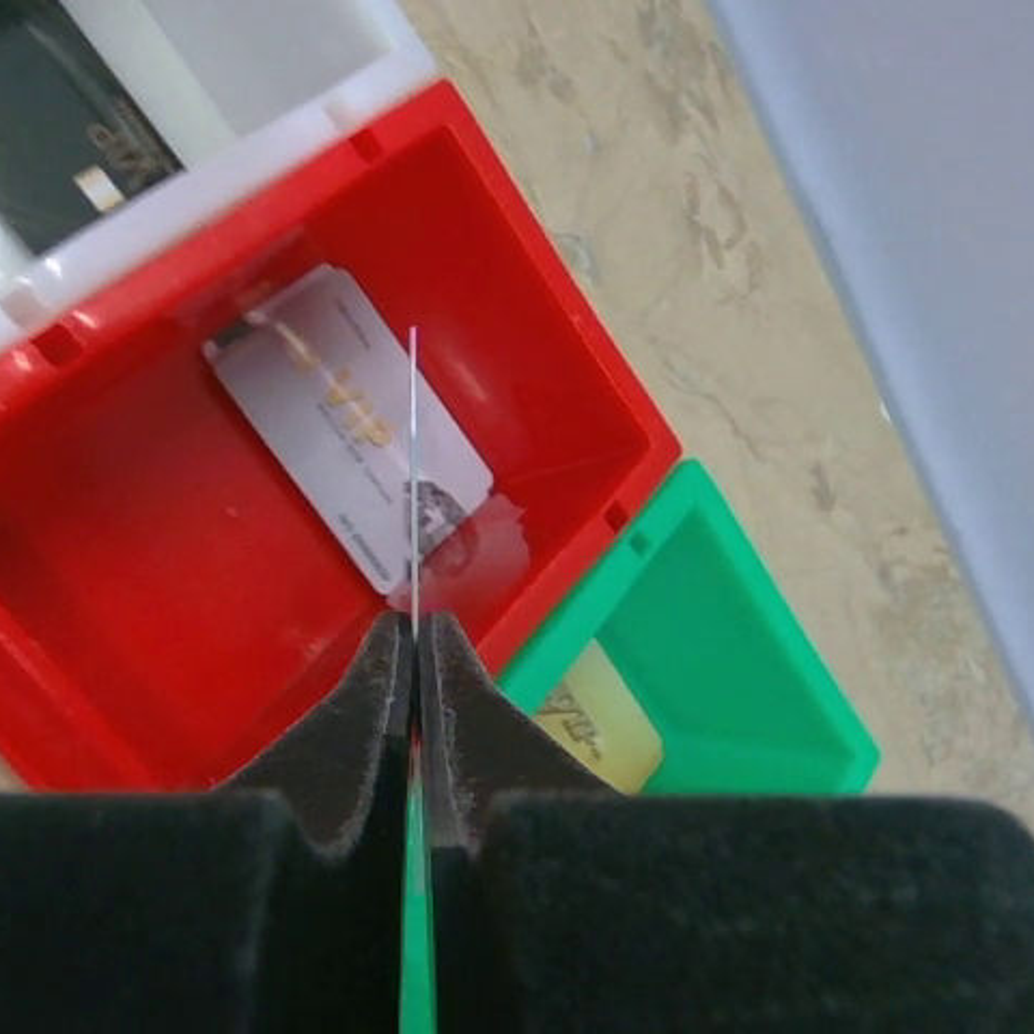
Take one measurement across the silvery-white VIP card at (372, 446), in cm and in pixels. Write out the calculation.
True size ~ 9.0 cm
Edge pixels: (267, 304), (442, 539)
Apparent size = sqrt((442 - 267)**2 + (539 - 304)**2) = 293 px
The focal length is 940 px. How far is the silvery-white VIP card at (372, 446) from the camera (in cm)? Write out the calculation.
Depth = focal length * true size / apparent size = 940 * 9.0 / 293 = 28.9 cm
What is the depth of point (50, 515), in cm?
24.4
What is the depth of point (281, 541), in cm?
27.7
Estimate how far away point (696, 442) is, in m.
0.378
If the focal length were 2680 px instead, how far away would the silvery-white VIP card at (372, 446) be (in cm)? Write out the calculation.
Depth = focal length * true size / apparent size = 2680 * 9.0 / 293 = 82.3 cm
